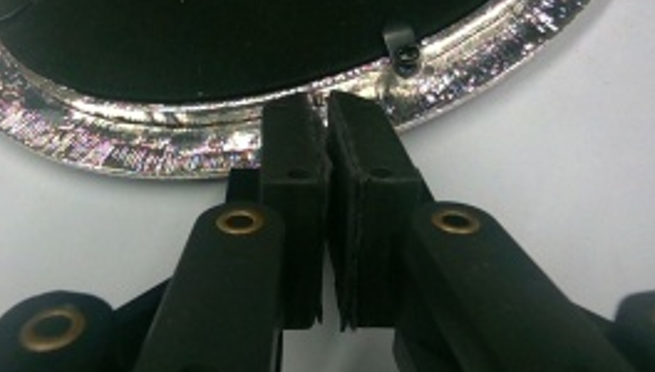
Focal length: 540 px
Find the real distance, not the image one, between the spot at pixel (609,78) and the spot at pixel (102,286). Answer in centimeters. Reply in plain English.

The actual distance between the spot at pixel (609,78) and the spot at pixel (102,286) is close to 11.4 centimeters.

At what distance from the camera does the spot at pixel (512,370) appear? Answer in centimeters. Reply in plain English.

Looking through the camera, the spot at pixel (512,370) is about 5.1 centimeters away.

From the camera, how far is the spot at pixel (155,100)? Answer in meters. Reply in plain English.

Measured from the camera, the spot at pixel (155,100) is 0.102 meters away.

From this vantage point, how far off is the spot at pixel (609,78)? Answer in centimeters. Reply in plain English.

The estimated depth of the spot at pixel (609,78) from the camera is 12.0 centimeters.

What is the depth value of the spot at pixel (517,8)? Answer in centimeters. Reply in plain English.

Looking through the camera, the spot at pixel (517,8) is about 11.0 centimeters away.

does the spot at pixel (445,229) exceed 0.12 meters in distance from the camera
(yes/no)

no

